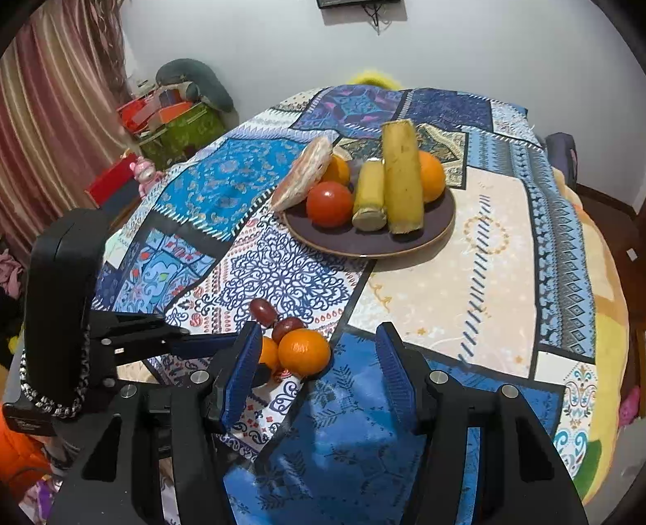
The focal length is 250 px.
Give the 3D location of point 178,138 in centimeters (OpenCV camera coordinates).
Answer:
(-83.3, -72.7, 117.4)

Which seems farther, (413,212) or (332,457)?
(413,212)

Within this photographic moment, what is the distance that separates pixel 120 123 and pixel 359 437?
6.465ft

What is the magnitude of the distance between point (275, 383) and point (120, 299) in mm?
314

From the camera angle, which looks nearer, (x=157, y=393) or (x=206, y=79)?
(x=157, y=393)

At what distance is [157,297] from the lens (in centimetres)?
25.8

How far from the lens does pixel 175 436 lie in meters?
0.045

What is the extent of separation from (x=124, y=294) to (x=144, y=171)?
0.725 m

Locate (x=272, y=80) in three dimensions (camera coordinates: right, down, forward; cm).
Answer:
(-28.6, -106.7, 119.2)

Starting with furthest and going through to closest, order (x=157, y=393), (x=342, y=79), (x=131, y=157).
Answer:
(x=342, y=79)
(x=131, y=157)
(x=157, y=393)

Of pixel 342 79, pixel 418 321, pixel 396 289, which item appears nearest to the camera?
pixel 418 321

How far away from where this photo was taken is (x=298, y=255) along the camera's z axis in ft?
0.865

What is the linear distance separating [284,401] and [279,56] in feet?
5.096

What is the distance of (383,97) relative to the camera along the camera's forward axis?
0.510 metres

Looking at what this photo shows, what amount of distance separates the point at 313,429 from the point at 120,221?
1.127 m

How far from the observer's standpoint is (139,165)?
2.473 ft

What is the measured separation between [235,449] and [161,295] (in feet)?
0.658

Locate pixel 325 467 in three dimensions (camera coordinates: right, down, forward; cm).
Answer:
(0.2, 13.6, 12.8)

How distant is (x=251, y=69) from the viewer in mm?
1148

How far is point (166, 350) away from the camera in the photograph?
0.487 feet

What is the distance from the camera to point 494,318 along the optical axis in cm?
17.7

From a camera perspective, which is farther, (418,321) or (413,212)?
(413,212)

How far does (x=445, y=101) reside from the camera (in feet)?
1.431
